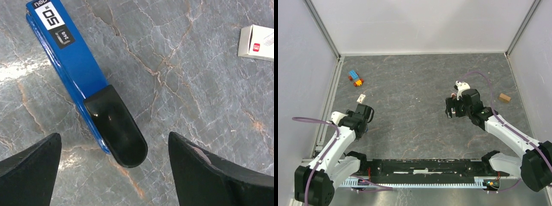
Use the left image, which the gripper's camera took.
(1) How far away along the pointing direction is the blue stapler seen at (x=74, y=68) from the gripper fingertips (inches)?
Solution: 1.5in
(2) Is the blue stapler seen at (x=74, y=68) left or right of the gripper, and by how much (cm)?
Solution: 2.7cm to the left
